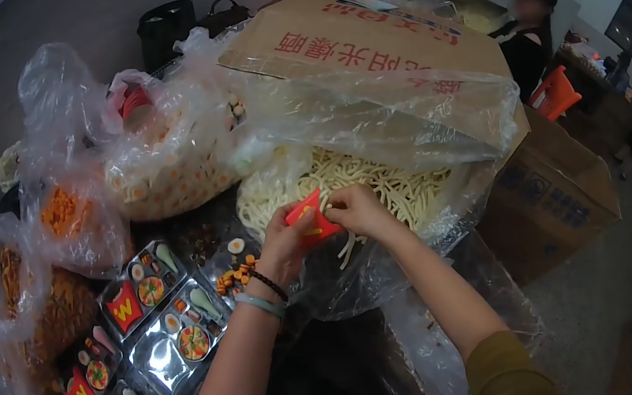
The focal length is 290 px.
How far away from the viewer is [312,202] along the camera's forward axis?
43.7 cm

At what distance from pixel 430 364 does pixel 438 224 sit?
32.1cm

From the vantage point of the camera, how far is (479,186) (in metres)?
0.402

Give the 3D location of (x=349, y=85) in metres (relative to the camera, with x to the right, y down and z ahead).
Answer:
(0.040, -0.154, 0.371)

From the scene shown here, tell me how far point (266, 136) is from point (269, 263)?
183mm

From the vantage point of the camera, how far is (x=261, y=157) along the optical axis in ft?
1.764

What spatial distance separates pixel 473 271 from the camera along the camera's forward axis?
0.756m

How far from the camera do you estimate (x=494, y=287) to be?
27.37 inches

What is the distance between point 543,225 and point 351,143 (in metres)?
0.845

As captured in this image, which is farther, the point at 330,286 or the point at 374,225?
the point at 330,286

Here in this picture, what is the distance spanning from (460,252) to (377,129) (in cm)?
62.3

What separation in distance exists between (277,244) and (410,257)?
0.177m

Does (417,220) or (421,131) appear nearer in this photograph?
(421,131)

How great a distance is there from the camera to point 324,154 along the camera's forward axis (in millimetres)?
607

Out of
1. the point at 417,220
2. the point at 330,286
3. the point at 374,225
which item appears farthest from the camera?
the point at 417,220

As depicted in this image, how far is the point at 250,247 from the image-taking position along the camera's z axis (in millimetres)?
508

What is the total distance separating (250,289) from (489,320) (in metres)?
0.316

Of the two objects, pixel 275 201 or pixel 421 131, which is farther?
pixel 275 201

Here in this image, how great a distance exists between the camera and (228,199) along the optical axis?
1.878ft

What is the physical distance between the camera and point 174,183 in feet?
1.529

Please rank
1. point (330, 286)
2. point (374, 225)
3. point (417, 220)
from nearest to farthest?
point (374, 225)
point (330, 286)
point (417, 220)

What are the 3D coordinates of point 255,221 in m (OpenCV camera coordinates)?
(-0.116, 0.043, 0.534)

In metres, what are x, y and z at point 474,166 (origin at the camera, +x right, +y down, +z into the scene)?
(0.254, -0.056, 0.411)
